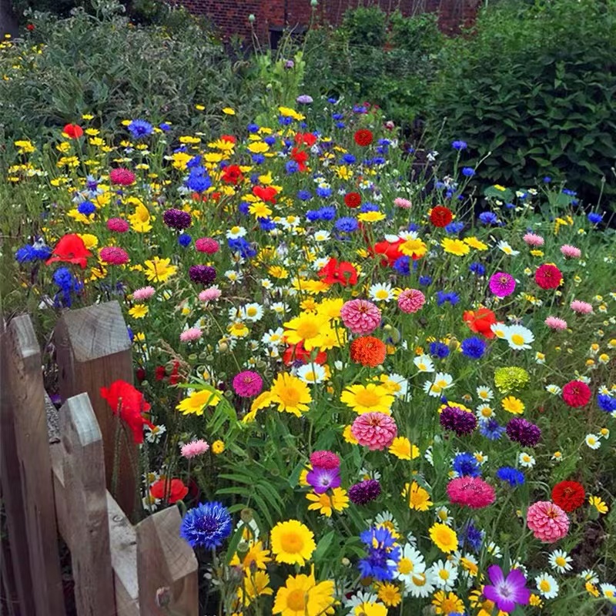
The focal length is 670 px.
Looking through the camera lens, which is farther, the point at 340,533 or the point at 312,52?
the point at 312,52

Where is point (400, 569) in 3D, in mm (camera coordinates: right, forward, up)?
(146, 1060, -410)

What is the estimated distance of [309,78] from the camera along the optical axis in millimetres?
6406

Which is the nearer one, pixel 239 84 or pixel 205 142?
pixel 205 142

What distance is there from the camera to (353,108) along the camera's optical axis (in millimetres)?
5402

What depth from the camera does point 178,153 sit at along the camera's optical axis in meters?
2.74

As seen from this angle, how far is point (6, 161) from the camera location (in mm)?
3535

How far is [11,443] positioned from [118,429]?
285 millimetres

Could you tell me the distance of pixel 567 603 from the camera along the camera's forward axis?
1266mm

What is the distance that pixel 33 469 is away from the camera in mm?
1192

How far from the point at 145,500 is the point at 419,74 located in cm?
770

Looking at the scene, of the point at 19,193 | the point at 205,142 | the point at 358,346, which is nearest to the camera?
the point at 358,346

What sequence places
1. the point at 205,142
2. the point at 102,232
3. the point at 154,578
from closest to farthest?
the point at 154,578, the point at 102,232, the point at 205,142

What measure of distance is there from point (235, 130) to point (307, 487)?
146 inches

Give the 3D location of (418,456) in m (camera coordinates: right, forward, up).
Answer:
(0.21, 1.26, -0.28)

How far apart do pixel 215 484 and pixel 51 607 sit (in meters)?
0.38

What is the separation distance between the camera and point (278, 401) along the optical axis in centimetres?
118

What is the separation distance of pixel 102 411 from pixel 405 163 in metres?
3.16

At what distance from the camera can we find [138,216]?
2027 mm

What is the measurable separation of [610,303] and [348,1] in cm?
1272

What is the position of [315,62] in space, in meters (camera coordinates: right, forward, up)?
(0.07, 6.89, 2.50)

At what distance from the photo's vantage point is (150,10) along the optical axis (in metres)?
11.5
